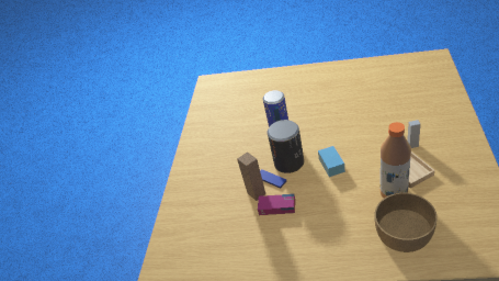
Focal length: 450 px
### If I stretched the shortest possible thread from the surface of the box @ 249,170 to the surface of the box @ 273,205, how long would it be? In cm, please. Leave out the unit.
0.9

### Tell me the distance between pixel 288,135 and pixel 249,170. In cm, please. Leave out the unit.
12.3

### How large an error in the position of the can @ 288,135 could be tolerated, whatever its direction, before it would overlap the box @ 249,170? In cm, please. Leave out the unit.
6.5

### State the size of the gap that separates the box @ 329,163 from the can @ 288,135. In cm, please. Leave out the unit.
3.5

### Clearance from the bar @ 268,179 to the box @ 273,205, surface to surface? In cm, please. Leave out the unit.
3.7

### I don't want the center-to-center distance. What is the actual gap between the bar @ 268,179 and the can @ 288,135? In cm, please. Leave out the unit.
1.5

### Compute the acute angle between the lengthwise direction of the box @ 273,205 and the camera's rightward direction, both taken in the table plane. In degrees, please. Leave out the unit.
5

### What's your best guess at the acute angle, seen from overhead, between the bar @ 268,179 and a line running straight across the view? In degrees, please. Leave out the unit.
39

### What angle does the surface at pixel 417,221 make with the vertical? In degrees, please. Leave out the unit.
89

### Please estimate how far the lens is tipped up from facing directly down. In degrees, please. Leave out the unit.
51

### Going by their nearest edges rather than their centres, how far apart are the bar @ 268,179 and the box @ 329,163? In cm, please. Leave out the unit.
9.4

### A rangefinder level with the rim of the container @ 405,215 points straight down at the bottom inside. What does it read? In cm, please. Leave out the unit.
4.5

